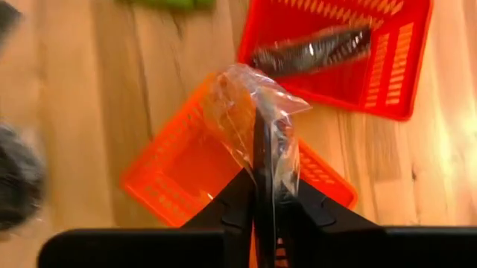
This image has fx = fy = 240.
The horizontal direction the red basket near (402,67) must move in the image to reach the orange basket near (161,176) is left.
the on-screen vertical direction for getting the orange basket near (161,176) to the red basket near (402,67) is up
